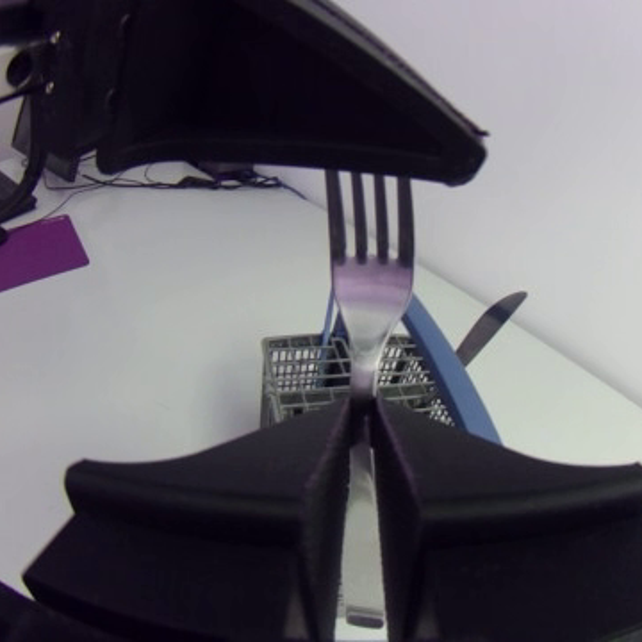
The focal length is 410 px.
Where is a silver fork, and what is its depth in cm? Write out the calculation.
Location: (373, 277)
Endpoints: (334, 286), (412, 282)
Span in the image = sqrt((412 - 334)**2 + (286 - 282)**2) = 78 px
Real span ~ 2.0 cm
Depth = focal length * real span / span in the image = 410 * 2.0 / 78 = 10.5 cm
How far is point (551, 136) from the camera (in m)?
0.574
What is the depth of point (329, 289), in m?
0.662
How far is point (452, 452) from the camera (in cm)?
6.1
